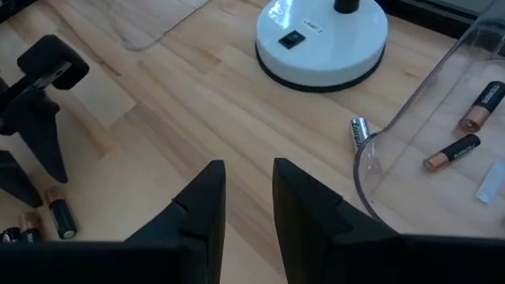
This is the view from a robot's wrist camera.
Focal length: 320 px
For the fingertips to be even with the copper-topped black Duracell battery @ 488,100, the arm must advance 14 cm.
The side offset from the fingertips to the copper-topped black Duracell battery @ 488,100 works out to 20 cm right.
